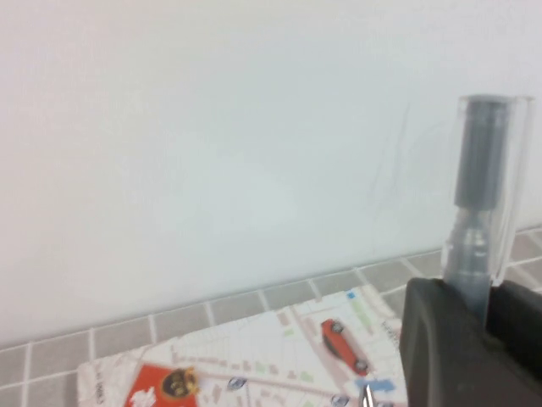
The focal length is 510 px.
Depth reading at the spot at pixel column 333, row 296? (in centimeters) 46.4 centimetres
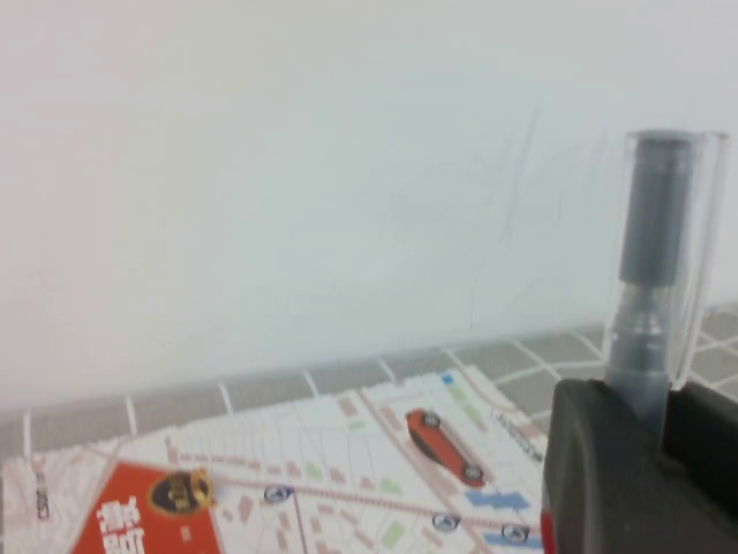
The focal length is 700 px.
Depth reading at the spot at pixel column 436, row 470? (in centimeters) 34.0 centimetres
